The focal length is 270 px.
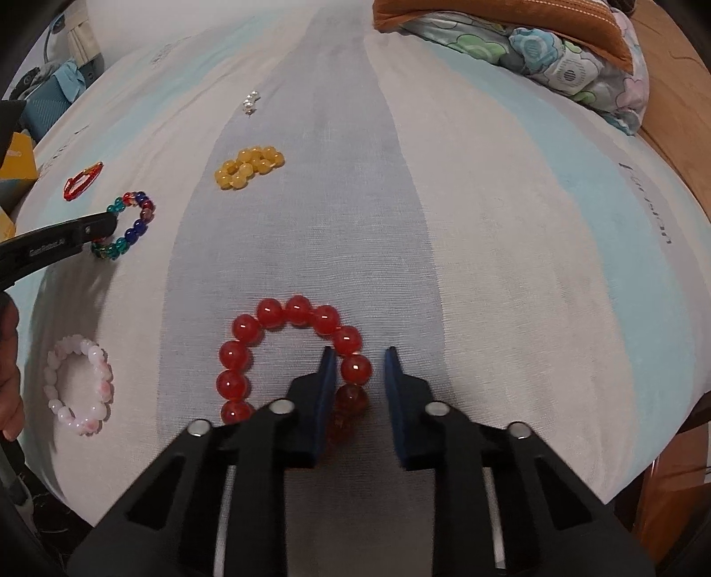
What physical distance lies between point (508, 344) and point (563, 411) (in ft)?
0.170

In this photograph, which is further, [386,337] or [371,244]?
[371,244]

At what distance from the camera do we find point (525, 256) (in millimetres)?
144

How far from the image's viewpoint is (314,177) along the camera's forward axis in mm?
162

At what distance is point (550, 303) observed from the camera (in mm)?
131

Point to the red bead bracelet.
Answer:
(266, 315)

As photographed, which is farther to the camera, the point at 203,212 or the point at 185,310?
the point at 203,212

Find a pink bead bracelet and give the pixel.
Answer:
[80,386]

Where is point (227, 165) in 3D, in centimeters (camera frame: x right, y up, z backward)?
(-9.5, 8.6, -16.1)

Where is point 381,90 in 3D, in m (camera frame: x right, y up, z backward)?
(0.019, 0.215, -0.239)

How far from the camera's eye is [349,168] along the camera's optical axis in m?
0.167

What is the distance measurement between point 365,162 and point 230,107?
0.178m

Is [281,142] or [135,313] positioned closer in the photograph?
[135,313]

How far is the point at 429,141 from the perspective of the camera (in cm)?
18.9

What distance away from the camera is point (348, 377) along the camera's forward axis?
4.31 inches

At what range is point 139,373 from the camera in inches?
3.93

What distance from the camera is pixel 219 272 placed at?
12.8cm

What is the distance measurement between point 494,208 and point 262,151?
0.164 meters

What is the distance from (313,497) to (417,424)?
0.196ft
